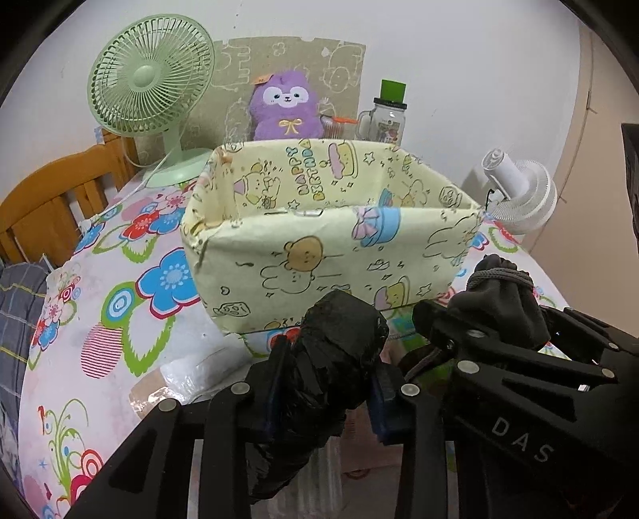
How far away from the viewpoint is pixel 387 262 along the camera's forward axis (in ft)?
0.487

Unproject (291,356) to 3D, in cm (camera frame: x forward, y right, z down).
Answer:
(9.7, -1.3, 3.1)

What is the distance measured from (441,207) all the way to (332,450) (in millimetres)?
197

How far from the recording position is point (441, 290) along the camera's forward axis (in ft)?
0.644

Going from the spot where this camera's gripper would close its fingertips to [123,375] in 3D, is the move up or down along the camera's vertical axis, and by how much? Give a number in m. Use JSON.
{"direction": "down", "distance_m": 0.041}

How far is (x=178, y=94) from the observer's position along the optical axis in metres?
0.239

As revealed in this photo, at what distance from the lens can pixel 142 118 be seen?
23.4 centimetres

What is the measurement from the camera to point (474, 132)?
581mm

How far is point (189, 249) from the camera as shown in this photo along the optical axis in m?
0.103

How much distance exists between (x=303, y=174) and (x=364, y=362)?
0.210m

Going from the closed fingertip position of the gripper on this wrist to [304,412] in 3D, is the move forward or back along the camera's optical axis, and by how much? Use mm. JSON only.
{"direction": "back", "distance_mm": 50}

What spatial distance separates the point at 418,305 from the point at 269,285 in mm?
82

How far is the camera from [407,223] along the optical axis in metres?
0.127

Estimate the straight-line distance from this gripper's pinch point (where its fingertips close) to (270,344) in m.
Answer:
0.058

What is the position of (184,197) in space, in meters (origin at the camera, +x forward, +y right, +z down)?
(0.325, -0.215, -0.129)

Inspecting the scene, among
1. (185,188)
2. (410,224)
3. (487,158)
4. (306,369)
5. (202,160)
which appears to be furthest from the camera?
(487,158)

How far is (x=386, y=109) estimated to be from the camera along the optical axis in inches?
15.79

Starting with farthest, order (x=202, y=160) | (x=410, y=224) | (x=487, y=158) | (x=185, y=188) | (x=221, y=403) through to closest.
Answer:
(x=487, y=158) → (x=202, y=160) → (x=185, y=188) → (x=410, y=224) → (x=221, y=403)

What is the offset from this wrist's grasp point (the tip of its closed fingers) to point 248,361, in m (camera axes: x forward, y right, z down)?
(0.026, -0.050, 0.022)

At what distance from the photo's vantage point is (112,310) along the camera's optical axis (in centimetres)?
17.3

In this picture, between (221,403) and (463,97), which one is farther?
(463,97)

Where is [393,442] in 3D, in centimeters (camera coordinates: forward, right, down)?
(6.1, 2.2, 5.0)

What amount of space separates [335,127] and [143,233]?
42.4 centimetres

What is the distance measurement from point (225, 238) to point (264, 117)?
1.367 ft

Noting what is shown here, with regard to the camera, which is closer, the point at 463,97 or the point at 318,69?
the point at 318,69

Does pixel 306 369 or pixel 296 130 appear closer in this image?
pixel 306 369

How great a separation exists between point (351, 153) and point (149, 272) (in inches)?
9.77
